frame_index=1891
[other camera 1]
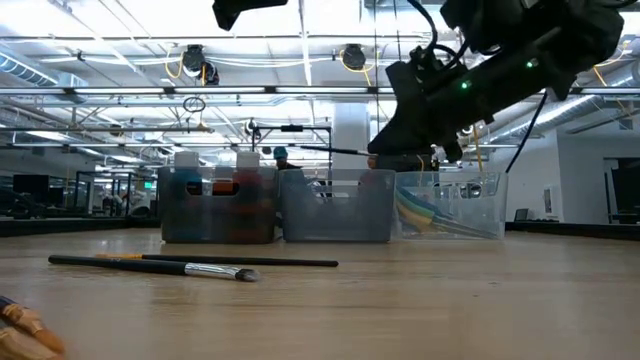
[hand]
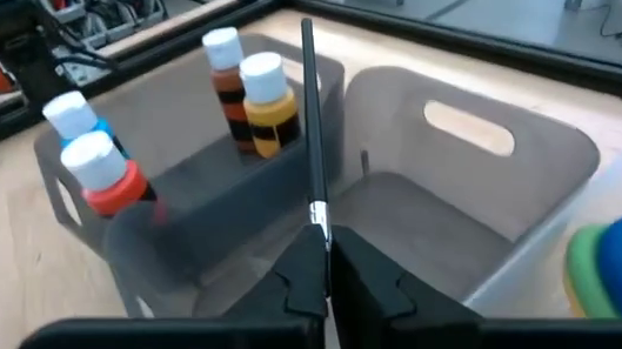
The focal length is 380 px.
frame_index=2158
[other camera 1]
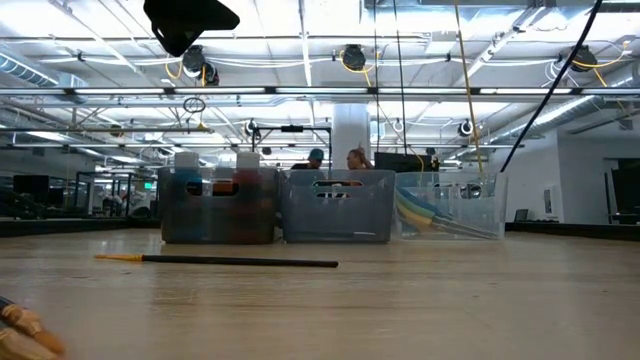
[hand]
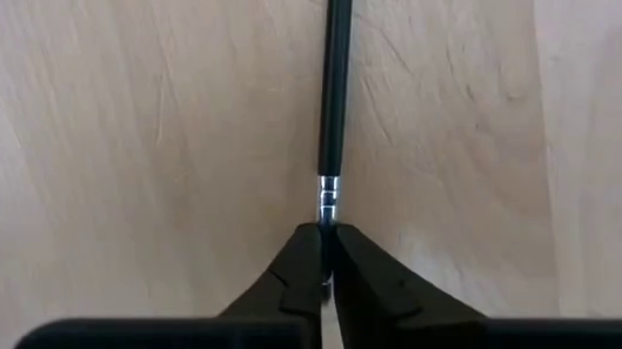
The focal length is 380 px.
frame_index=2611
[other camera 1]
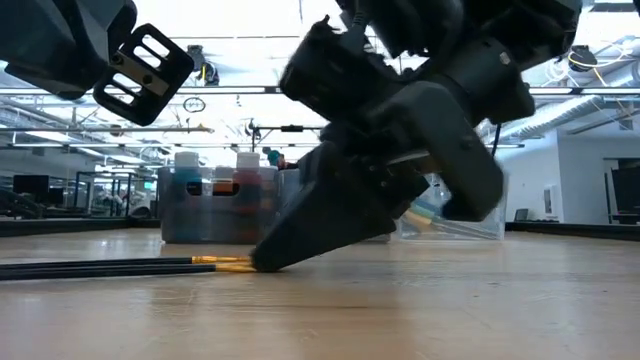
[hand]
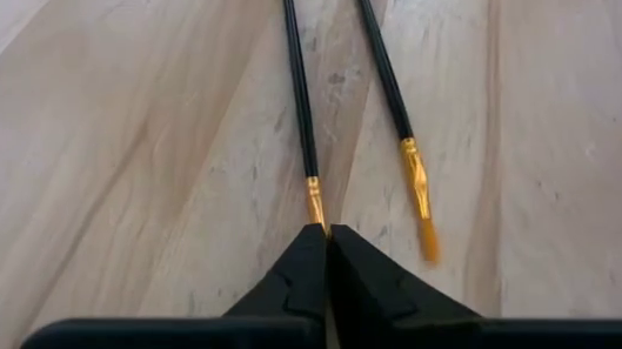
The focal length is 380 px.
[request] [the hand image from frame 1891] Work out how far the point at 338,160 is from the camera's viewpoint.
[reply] 11.0in.
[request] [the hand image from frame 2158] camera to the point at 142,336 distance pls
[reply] 1.3in.
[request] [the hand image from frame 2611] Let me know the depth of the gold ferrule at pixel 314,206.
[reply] 4.4in.
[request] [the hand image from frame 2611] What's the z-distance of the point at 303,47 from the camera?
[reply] 5.4in.
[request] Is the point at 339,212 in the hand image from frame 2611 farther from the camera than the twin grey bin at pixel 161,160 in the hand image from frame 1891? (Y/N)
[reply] N.
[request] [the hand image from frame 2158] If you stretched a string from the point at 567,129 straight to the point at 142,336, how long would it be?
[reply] 3.0in.
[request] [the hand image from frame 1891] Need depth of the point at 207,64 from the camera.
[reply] 12.8in.
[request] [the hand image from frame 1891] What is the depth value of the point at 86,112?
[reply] 9.7in.
